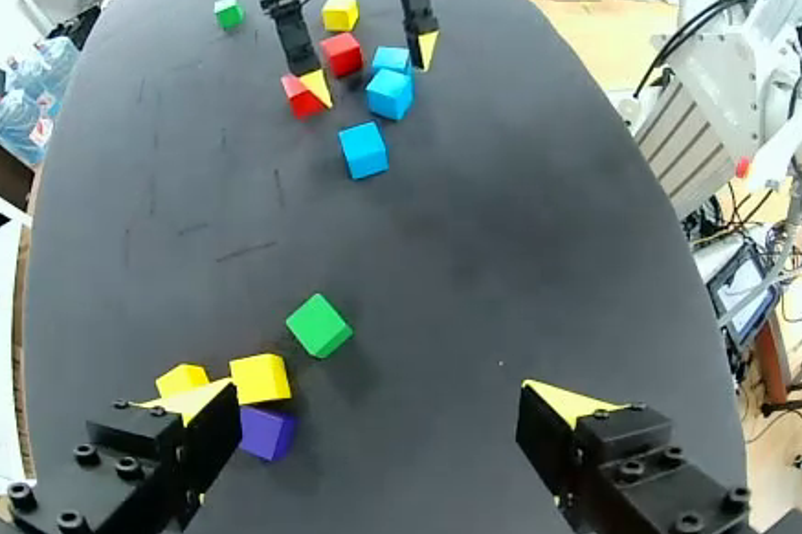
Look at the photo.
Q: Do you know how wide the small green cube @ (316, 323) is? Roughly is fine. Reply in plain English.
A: The span of the small green cube @ (316, 323) from edge to edge is 3 cm.
